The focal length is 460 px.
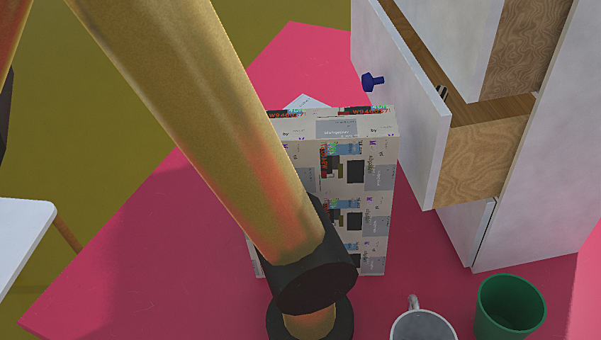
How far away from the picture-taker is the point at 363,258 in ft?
2.224

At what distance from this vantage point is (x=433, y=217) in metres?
0.780

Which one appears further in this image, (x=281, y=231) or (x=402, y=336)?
(x=402, y=336)

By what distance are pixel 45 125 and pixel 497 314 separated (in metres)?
2.355

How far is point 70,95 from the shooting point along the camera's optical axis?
2498 millimetres

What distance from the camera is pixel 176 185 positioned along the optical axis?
875 mm

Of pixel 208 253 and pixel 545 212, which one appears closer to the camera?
pixel 545 212

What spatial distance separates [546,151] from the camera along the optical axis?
1.702 ft

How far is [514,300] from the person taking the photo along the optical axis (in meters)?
0.617

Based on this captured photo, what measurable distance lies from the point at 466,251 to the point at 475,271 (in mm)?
42

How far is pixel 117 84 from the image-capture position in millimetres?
2539

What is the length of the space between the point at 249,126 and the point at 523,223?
1.509ft

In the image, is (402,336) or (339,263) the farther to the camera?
(402,336)

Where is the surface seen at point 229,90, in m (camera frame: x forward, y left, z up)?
(0.304, 0.047, 0.053)

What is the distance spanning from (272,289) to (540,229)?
15.78 inches

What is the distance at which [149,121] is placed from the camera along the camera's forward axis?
229.8 centimetres

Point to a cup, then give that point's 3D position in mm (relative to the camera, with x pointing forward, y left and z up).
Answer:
(507,308), at (632, -286, -191)

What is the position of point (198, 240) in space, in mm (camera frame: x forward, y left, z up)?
(783, 174, -120)

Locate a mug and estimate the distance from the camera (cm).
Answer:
(421,324), 60.7 cm
